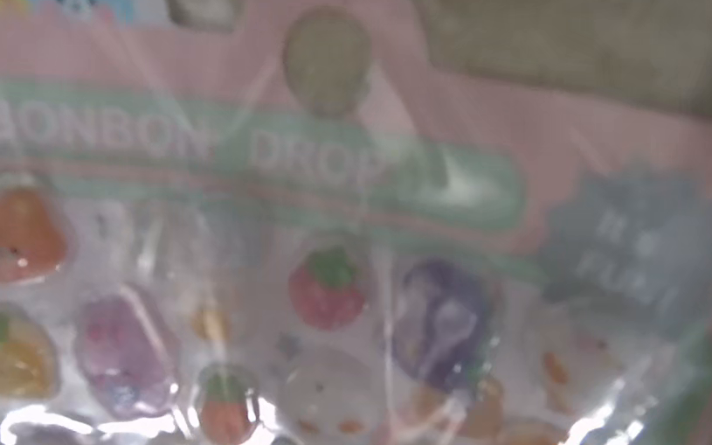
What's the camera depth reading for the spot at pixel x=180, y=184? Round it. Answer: 7 centimeters.
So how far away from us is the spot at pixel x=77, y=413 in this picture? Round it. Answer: 8 centimeters.
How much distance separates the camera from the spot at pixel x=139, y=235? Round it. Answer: 7 centimeters.
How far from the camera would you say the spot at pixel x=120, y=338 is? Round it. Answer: 8 centimeters.
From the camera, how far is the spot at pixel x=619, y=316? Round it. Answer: 6 centimeters.
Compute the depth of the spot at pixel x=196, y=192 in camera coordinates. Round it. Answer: 7 centimeters.
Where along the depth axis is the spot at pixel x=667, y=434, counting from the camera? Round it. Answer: 6 centimeters.
